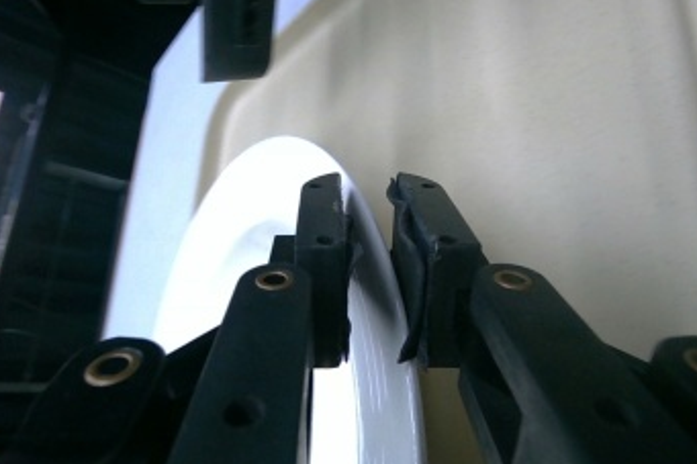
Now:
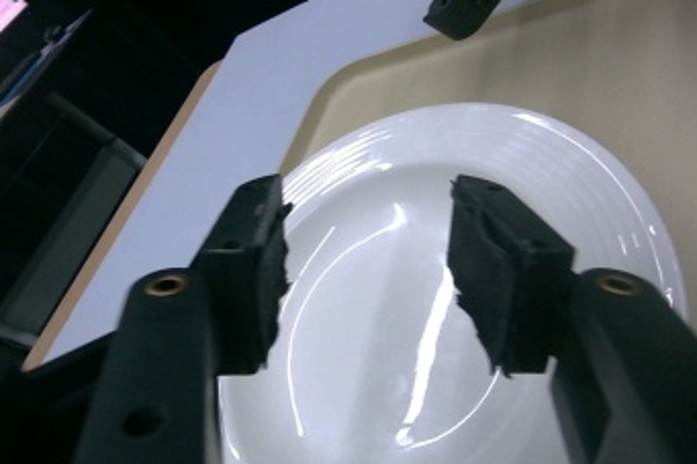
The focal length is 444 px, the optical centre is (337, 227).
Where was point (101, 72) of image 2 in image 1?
[91, 126]
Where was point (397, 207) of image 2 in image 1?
hidden
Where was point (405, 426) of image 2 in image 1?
out of view
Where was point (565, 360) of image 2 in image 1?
on the gripper
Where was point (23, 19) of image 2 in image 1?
[5, 107]
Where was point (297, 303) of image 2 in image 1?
hidden
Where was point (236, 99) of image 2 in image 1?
[163, 145]
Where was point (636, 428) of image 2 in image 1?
on the gripper
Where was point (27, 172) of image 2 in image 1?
[66, 243]
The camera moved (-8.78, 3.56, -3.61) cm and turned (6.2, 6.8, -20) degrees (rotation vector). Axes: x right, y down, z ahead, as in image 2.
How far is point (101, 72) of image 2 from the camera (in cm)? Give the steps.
Match in image 1: (91, 126)
Lens distortion: small
With the camera's turn undone = (91, 126) rotated by (-6.2, -6.8, 20) degrees = (72, 80)
Disparity in x = 72 - 101 = -29 px
Pixels from centre = 72 - 337 = -265 px
Depth = (focal length * move right - pixels from centre * move ahead) / disparity = (444 * (-8.78) - (-265) * (-3.61)) / (-29) = (-3898.32 - 956.65) / (-29) = -4854.97 / (-29) = 167.4 cm
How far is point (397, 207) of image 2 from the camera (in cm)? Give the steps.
Match in image 1: hidden, so can't triangulate
Depth by eye: about 22.7 cm
